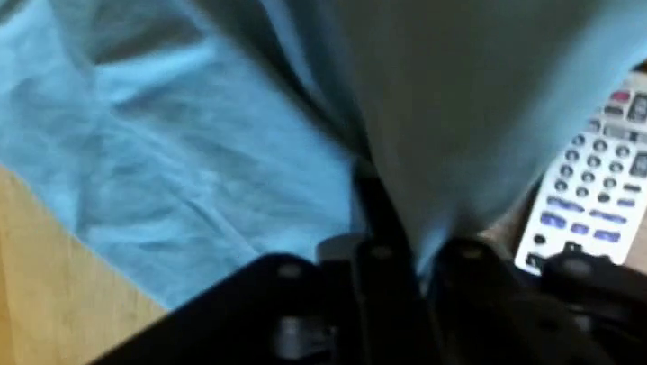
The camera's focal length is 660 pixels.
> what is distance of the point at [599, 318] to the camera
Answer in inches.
Roughly 5 in.
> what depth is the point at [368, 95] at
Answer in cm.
Roughly 16 cm.
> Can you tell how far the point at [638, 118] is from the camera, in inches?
Roughly 13 in.
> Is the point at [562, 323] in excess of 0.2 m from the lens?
No.
